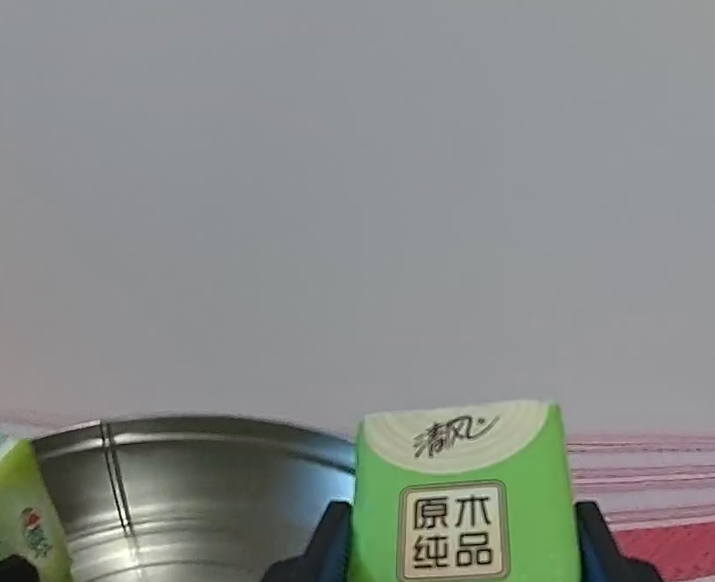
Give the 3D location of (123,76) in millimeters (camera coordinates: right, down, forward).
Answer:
(-180, -162, 352)

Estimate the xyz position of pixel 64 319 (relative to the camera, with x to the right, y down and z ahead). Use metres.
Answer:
(-0.242, 0.014, 0.392)

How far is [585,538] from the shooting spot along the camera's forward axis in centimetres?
9.0

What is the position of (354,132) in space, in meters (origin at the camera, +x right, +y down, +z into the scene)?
(-0.005, -0.109, 0.359)

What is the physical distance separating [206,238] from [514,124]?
0.23 m

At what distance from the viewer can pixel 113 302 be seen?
38.8 cm

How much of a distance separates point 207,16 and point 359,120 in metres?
0.14

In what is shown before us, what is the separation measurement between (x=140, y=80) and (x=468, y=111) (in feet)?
0.78

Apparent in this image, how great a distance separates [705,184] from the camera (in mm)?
366

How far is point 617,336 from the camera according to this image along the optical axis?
39.5 cm

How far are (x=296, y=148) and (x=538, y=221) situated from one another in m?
0.18

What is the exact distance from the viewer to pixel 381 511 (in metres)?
0.10

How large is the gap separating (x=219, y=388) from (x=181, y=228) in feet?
0.41

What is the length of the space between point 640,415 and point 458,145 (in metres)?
0.28

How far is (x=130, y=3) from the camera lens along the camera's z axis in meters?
0.34

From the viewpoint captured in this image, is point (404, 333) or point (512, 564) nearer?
point (512, 564)

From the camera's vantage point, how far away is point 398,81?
1.148 feet

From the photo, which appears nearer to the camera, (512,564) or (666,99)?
(512,564)

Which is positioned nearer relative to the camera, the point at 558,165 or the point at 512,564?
the point at 512,564

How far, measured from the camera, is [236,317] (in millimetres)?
388

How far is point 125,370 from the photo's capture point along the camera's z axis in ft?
1.31
